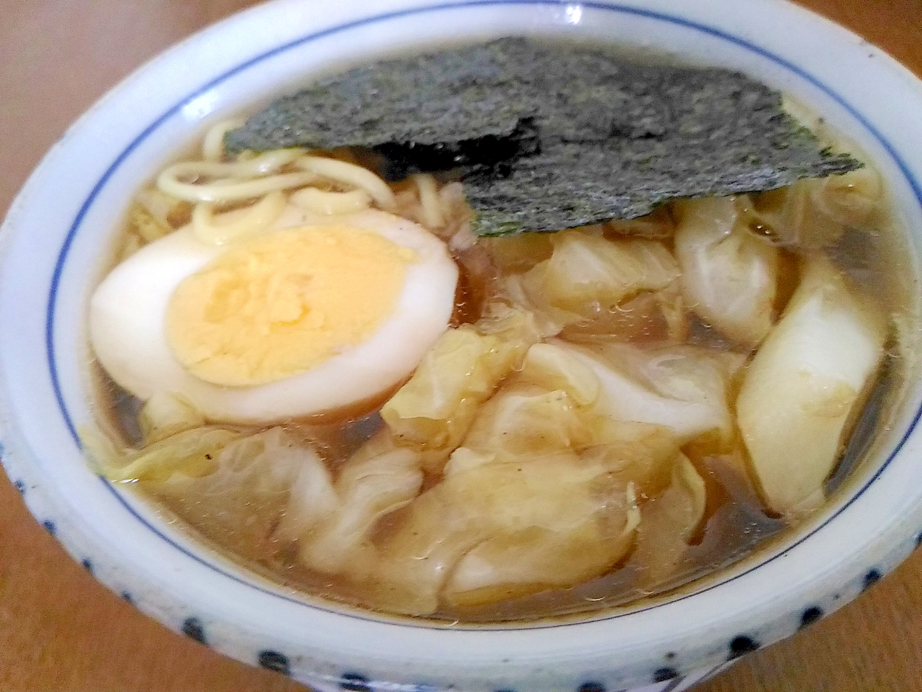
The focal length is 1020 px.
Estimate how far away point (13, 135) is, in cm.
22.5
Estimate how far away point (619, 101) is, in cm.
17.3
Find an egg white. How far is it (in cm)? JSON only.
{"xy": [290, 396], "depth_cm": 15.4}
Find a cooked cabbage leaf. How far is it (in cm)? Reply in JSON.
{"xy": [504, 527], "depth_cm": 13.0}
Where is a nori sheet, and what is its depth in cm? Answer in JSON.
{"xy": [552, 130], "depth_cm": 16.9}
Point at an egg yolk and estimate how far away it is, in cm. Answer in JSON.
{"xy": [284, 303], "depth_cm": 15.6}
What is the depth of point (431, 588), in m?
0.130
